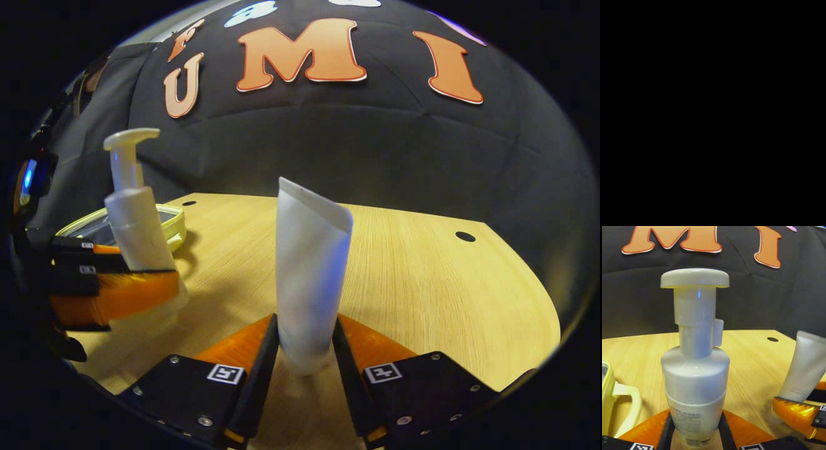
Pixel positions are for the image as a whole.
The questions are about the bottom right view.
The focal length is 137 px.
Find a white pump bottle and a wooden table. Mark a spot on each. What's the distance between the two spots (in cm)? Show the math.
White pump bottle: at (695, 369), depth ≈ 8.1 cm
Wooden table: at (753, 361), depth ≈ 40.1 cm
Offset in the image plane ≈ 17.4 cm
Depth offset = 40.1 − 8.1 = 32.0 cm
Total distance = √(offset in the image plane² + depth offset²) = √(17.4² + 32.0²) = 36.4 cm
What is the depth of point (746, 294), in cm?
53.3
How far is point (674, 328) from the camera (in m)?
0.587
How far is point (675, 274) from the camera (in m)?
0.063
